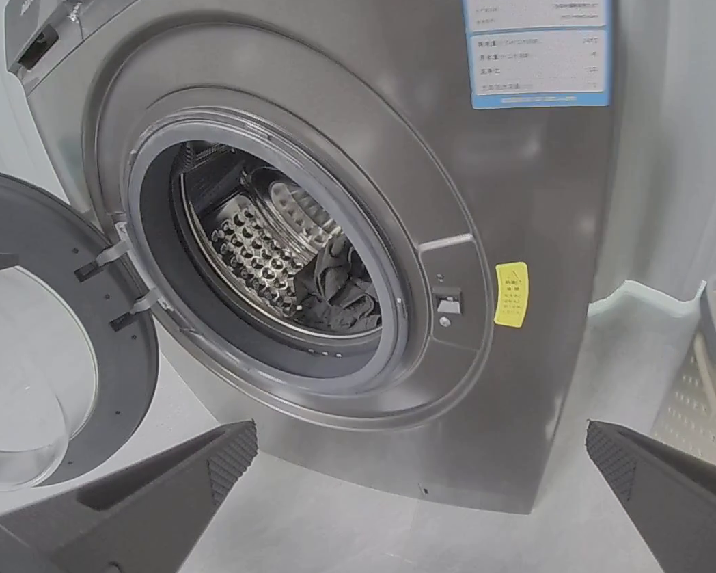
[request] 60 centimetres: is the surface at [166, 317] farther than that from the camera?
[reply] No.
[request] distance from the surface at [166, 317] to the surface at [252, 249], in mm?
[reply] 224 millimetres.
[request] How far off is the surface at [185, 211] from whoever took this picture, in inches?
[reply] 16.9 inches.
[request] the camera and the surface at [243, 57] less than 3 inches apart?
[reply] No.
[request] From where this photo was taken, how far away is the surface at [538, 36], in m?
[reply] 0.122 metres.
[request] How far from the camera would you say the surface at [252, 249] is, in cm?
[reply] 66.1 centimetres.
